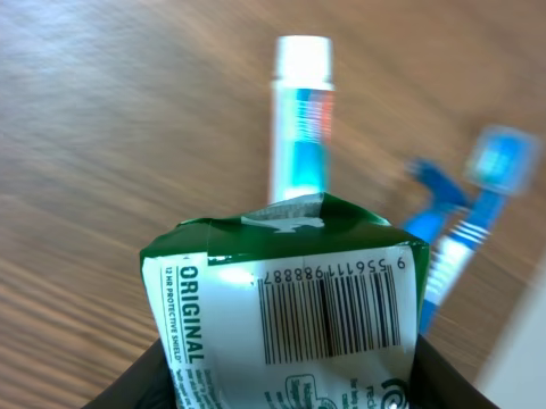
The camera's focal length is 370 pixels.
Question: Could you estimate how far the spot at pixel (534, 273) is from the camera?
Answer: roughly 23.1 cm

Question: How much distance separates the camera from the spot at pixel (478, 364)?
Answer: roughly 23.2 cm

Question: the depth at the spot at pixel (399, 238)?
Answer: roughly 6.2 cm

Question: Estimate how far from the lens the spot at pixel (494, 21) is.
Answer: roughly 20.1 cm

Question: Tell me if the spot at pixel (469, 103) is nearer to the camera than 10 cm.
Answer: no

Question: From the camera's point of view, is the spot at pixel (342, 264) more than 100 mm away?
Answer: no

